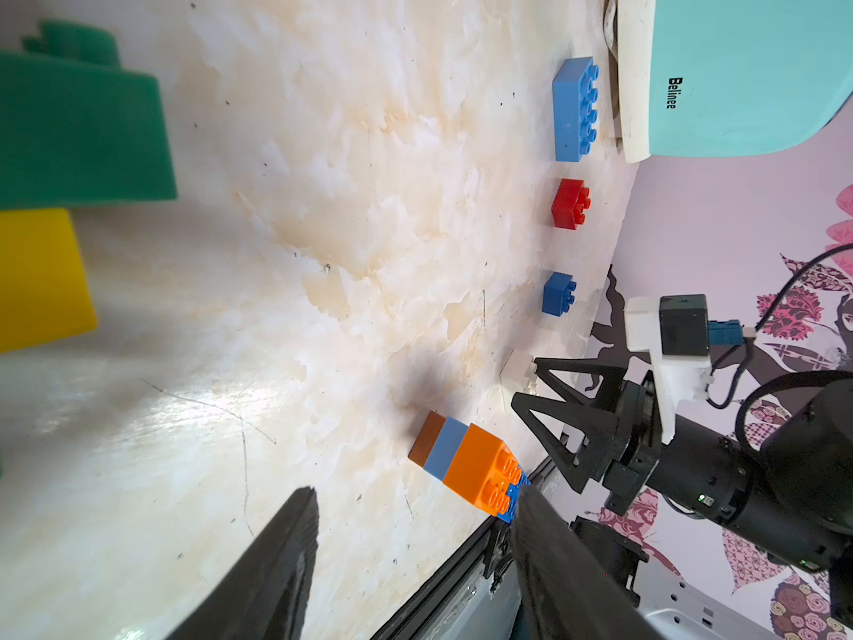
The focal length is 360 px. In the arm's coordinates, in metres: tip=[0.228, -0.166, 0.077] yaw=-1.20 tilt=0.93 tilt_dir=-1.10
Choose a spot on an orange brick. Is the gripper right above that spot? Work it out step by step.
Orange brick: at (484, 470)
Where the gripper would land: (274, 414)
Gap right in the image ≈ 0.070 m
Gap up in the image ≈ -0.047 m
Image right, in the arm's axes = (cos(yaw), sin(yaw)) = (cos(-1.20), sin(-1.20)) = (0.362, -0.932)
Image up, in the arm's axes = (-sin(yaw), cos(yaw)) = (0.932, 0.362)
Move = gap right · image right + gap up · image up = 0.070 · (0.362, -0.932) + (-0.047) · (0.932, 0.362) = (-0.018, -0.082) m
Target = tip + move = (0.228, -0.166) + (-0.018, -0.082) = (0.210, -0.248) m
Distance to move = √((-0.018)² + (-0.082)²) = 0.084 m
Lined up (within 0.02 m)? 0.084 ≥ 0.02, so no
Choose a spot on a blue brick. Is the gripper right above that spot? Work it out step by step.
Blue brick: at (577, 96)
Where the gripper would land: (274, 414)
Gap right in the image ≈ 0.250 m
Gap up in the image ≈ 0.117 m
Image right, in the arm's axes = (cos(yaw), sin(yaw)) = (cos(-1.20), sin(-1.20)) = (0.362, -0.932)
Image up, in the arm's axes = (-sin(yaw), cos(yaw)) = (0.932, 0.362)
Move = gap right · image right + gap up · image up = 0.250 · (0.362, -0.932) + 0.117 · (0.932, 0.362) = (0.200, -0.191) m
Target = tip + move = (0.228, -0.166) + (0.200, -0.191) = (0.428, -0.357) m
Distance to move = √(0.200² + (-0.191)²) = 0.277 m
Lined up (within 0.02 m)? 0.277 ≥ 0.02, so no
